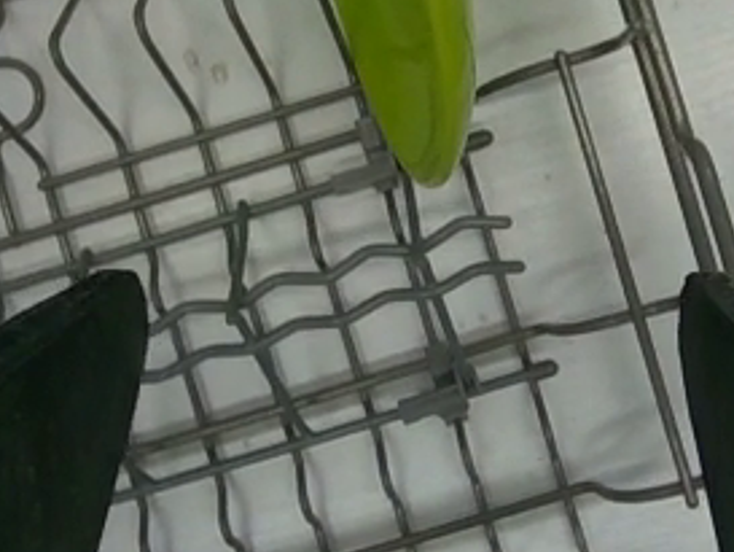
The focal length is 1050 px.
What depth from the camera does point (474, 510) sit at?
375mm

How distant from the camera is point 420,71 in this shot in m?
0.272

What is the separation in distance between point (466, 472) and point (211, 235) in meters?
0.121

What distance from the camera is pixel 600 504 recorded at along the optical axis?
1.218 ft

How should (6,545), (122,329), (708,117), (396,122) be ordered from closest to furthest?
(6,545) → (122,329) → (396,122) → (708,117)

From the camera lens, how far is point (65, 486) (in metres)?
0.123

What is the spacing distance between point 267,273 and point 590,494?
0.137 m

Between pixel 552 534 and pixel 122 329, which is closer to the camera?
pixel 122 329

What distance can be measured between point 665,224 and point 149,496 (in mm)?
205

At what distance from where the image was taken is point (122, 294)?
0.468ft

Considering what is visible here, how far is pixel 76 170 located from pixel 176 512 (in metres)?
0.125

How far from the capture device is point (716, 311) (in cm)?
12.3

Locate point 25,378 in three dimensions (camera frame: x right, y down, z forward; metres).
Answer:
(-0.034, 0.010, 0.111)

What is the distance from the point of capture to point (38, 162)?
0.372 m

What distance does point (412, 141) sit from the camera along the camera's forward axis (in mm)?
297

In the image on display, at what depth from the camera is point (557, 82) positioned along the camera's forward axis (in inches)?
14.19

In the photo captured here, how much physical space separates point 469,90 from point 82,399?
154 millimetres

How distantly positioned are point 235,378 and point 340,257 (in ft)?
0.184

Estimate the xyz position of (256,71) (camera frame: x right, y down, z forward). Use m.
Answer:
(-0.038, -0.072, 0.367)

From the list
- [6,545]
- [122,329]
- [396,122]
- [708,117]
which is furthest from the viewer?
[708,117]

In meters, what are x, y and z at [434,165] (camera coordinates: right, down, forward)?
(0.019, -0.030, 0.287)

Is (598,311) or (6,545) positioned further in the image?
(598,311)
